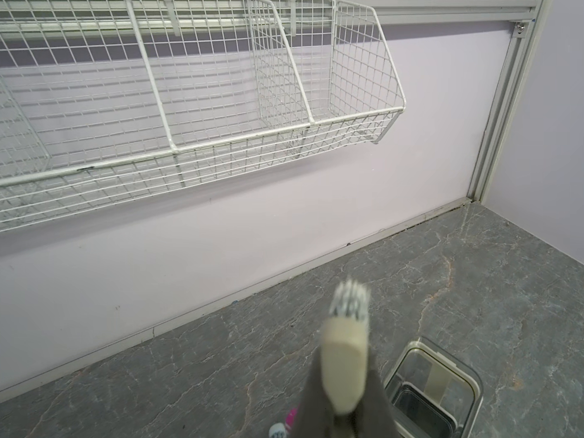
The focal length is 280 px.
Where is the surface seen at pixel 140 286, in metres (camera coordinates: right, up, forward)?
(-0.217, -0.092, 0.455)

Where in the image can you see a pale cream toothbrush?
(345, 347)

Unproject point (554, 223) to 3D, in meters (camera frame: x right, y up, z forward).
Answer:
(0.564, -0.011, 0.522)

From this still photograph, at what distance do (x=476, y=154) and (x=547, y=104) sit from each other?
0.166 meters

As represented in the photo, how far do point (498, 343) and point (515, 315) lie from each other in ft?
0.220

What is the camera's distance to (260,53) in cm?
33.1

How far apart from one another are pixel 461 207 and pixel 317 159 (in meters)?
0.406

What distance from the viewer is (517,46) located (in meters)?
0.489

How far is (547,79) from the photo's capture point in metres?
0.473

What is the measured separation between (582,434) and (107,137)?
2.054 feet

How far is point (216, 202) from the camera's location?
0.440m

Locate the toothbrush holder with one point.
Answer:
(467,393)

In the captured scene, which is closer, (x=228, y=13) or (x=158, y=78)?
(x=228, y=13)

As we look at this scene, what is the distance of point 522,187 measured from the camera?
1.854 ft

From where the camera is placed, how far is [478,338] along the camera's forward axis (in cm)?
38.2

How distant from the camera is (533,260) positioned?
475 millimetres

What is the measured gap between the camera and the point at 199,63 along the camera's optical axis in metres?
0.337

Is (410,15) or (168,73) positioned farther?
(410,15)

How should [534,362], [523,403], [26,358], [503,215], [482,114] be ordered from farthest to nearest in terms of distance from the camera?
[503,215] → [482,114] → [26,358] → [534,362] → [523,403]
